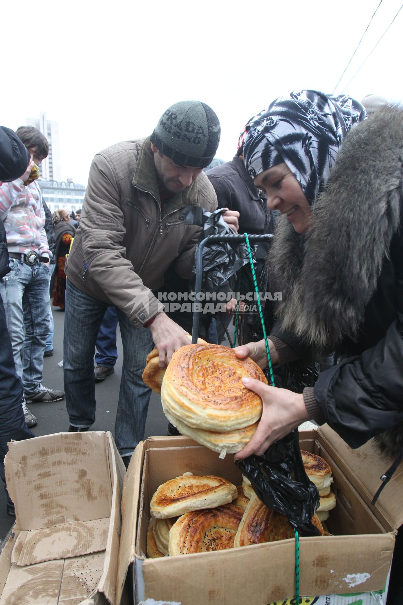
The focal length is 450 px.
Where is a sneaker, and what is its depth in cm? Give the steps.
Location: (44, 395)
Edge pixels: (23, 395), (64, 394)
Size in pixels = √((64 − 23)² + (395 − 394)²) = 41 px
Real size ≈ 23.1 cm
Depth = focal length × real size ÷ size in pixels = 450 × 23.1 ÷ 41 = 253.5 cm
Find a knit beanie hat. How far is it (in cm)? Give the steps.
Location: (188, 134)
Edge pixels: (159, 120), (217, 147)
Size in pixels = √((217 − 159)² + (147 − 120)²) = 64 px
Real size ≈ 20.2 cm
Depth = focal length × real size ÷ size in pixels = 450 × 20.2 ÷ 64 = 142.0 cm
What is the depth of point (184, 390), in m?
0.948
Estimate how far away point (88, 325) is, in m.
1.764
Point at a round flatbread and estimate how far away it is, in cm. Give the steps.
Location: (211, 389)
Edge pixels: (167, 370), (261, 408)
Size in pixels = √((261 − 167)² + (408 − 370)²) = 101 px
Real size ≈ 22.4 cm
Depth = focal length × real size ÷ size in pixels = 450 × 22.4 ÷ 101 = 99.8 cm
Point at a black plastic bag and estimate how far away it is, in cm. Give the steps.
Location: (284, 482)
Edge pixels: (267, 449), (313, 534)
Size in pixels = √((313 − 267)² + (534 − 449)²) = 97 px
Real size ≈ 21.6 cm
Depth = focal length × real size ÷ size in pixels = 450 × 21.6 ÷ 97 = 100.2 cm
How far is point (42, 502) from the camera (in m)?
1.347
